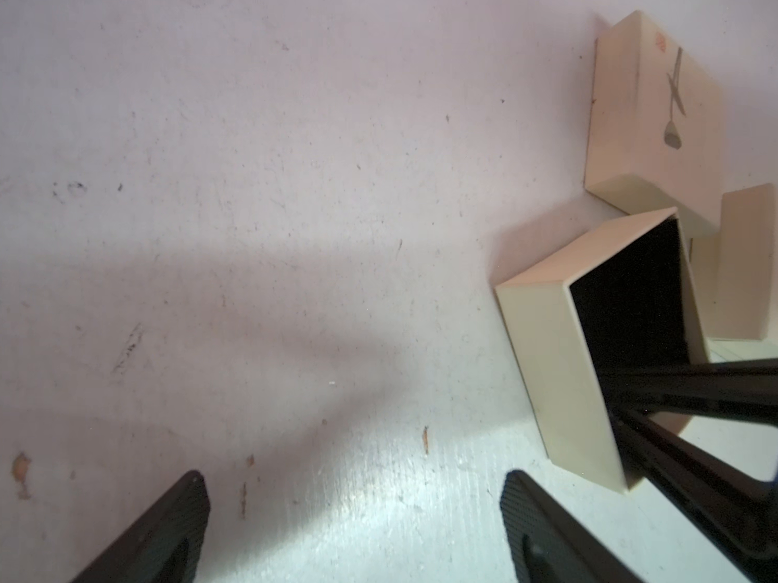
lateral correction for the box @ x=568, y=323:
right
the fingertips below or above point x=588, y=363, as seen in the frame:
below
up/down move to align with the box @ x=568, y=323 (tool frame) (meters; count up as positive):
+0.020
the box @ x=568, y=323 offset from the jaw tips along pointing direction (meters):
0.050
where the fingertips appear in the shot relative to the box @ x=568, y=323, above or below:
below
